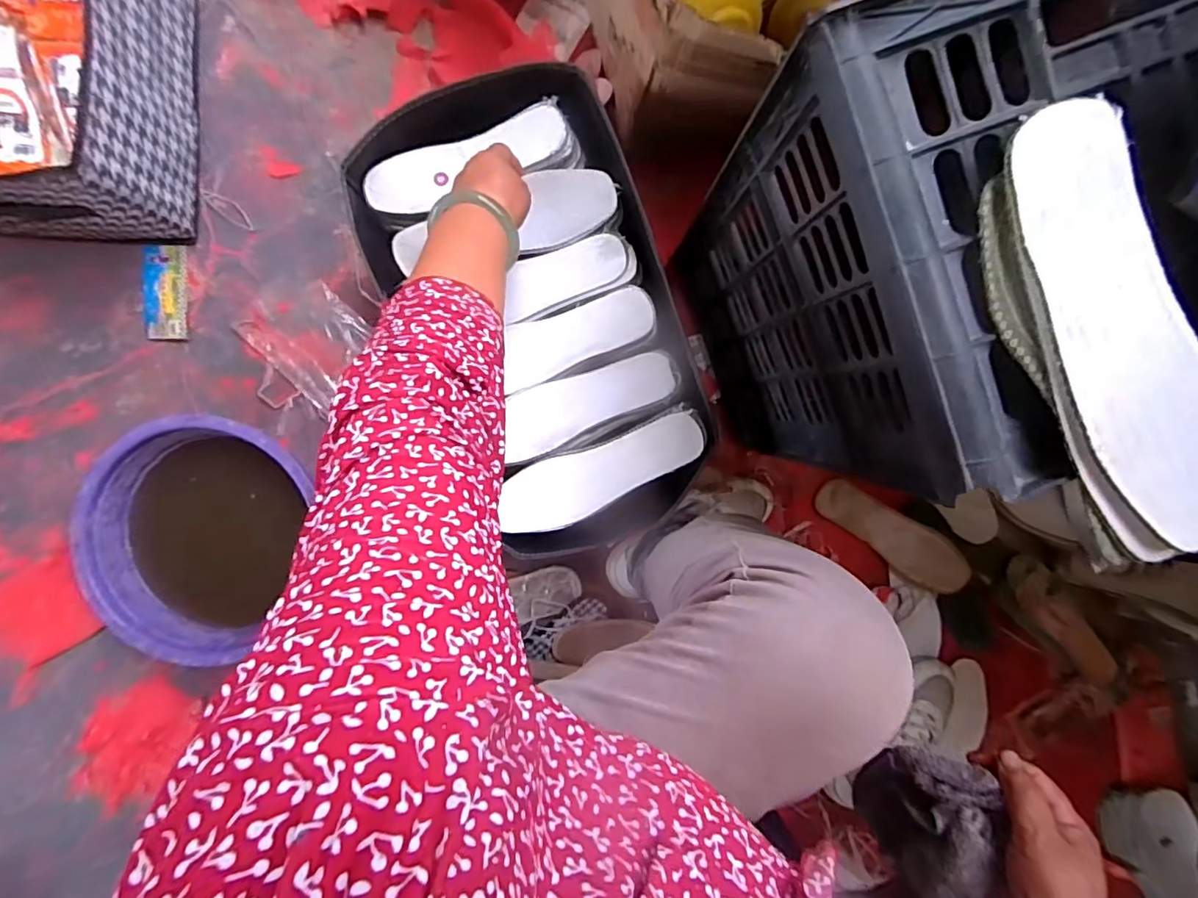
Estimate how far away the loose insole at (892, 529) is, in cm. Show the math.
Edge pixels: (815, 496), (968, 582)
Physical size ≈ 24.3 cm
Size in pixels = √((968 - 815)² + (582 - 496)²) = 176 px
Focal length ≈ 550 px
Depth = focal length × physical size / size in pixels = 550 × 24.3 / 176 = 75.9 cm
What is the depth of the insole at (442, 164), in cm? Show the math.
Edge pixels: (364, 197), (570, 128)
Physical size ≈ 22.9 cm
Size in pixels = √((570 - 364)² + (197 - 128)²) = 217 px
Depth = focal length × physical size / size in pixels = 550 × 22.9 / 217 = 58.0 cm
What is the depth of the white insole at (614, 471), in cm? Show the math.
Edge pixels: (498, 515), (705, 438)
Physical size ≈ 23.5 cm
Size in pixels = √((705 - 498)² + (515 - 438)²) = 221 px
Depth = focal length × physical size / size in pixels = 550 × 23.5 / 221 = 58.5 cm
